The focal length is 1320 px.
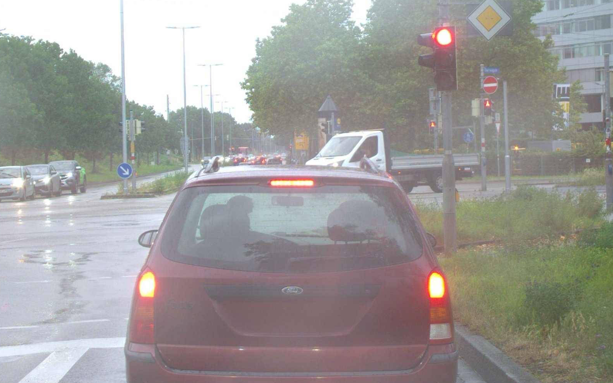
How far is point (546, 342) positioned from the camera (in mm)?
9620

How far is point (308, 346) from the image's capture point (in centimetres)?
608

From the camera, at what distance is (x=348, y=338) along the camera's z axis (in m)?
6.12

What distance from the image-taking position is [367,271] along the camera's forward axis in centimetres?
609

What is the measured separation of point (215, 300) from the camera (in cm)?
608

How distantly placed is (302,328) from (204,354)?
464mm

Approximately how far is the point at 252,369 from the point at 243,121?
113cm

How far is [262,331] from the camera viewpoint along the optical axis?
6.15 metres

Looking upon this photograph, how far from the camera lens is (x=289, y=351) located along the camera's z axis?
609 cm

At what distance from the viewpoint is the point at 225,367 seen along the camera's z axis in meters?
6.06

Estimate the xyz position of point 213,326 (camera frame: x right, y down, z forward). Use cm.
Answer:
(-43, 62, 611)

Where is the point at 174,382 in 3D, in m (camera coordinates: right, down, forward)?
(-0.61, 0.87, 6.08)

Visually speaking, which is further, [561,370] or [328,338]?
[561,370]

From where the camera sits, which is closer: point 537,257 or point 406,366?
point 406,366

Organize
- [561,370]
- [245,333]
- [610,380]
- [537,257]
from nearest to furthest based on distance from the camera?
1. [245,333]
2. [610,380]
3. [561,370]
4. [537,257]

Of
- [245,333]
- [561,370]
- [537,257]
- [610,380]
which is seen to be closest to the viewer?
[245,333]

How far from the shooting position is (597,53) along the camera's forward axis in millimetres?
7025

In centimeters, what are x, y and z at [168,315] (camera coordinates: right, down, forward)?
(-63, 57, 607)

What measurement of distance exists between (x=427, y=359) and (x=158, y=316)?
49.5 inches

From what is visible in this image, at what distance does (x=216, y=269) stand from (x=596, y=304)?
5378 millimetres

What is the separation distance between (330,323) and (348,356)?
0.18 meters

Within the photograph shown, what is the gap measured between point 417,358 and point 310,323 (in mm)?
523

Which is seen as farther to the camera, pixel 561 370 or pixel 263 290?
pixel 561 370
